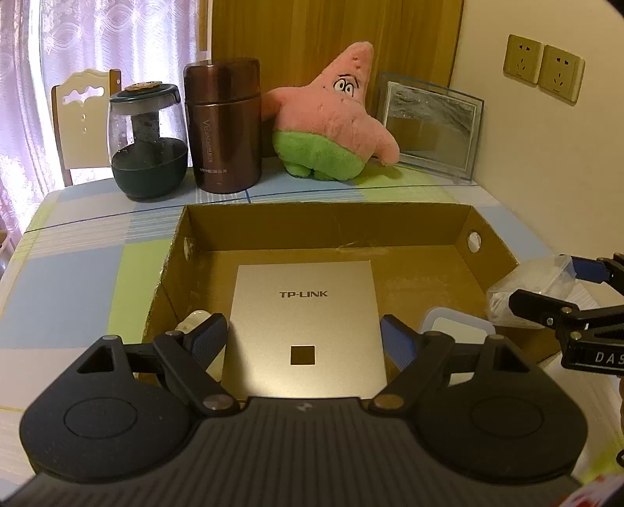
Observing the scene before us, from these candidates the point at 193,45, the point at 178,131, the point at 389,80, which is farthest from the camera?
the point at 193,45

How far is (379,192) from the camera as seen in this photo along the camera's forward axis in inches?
17.53

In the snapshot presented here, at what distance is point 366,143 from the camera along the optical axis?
412 mm

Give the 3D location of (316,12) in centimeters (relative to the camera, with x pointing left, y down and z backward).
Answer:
(-2.1, -38.8, -36.3)

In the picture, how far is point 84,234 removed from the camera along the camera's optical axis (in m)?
0.316

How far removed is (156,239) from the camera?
0.327 meters

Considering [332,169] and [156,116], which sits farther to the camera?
[332,169]

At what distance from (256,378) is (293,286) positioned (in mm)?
57

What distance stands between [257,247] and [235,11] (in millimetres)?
368

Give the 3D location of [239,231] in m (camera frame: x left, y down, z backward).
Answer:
(0.068, -0.018, -0.303)

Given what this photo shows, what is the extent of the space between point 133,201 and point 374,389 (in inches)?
16.21

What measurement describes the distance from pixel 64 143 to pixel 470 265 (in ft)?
4.404

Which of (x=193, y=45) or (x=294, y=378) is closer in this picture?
(x=294, y=378)

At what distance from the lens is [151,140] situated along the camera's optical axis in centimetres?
35.7

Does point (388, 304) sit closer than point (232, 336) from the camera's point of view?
No

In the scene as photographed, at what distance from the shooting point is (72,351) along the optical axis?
0.196 metres

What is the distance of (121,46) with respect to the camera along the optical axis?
2.685 ft

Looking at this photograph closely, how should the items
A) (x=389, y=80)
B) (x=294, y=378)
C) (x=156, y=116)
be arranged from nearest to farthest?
1. (x=294, y=378)
2. (x=156, y=116)
3. (x=389, y=80)

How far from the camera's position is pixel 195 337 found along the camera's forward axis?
0.353 ft

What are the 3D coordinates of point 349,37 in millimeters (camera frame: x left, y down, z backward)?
(-80, -367, -408)

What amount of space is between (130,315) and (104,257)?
103mm

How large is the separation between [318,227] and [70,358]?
0.947 feet

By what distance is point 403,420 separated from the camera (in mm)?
53
